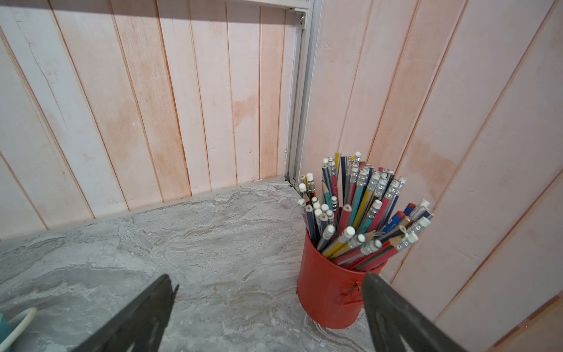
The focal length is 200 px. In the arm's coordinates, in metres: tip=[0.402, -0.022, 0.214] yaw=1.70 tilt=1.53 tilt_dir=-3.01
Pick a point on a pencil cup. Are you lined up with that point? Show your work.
Pencil cup: pixel (329, 293)
Going straight down, the gripper lands: below the picture
Offset right in the picture ≈ 0.068 m
Offset up in the picture ≈ 0.078 m
Picture right, in the arm's axes = (cos(yaw), sin(yaw)) = (cos(1.70), sin(1.70)) = (-0.129, 0.992)
Picture up, in the arm's axes = (-sin(yaw), cos(yaw)) = (-0.992, -0.129)
Move = offset right * picture right + offset up * picture up = 0.068 * (-0.129, 0.992) + 0.078 * (-0.992, -0.129) = (-0.086, 0.057) m
Goal = tip + move = (0.402, -0.022) + (-0.086, 0.057) = (0.316, 0.035) m
Length of the move = sqrt((-0.086)^2 + 0.057^2) = 0.103 m
Lined up (within 0.02 m)? 0.103 >= 0.02, so no
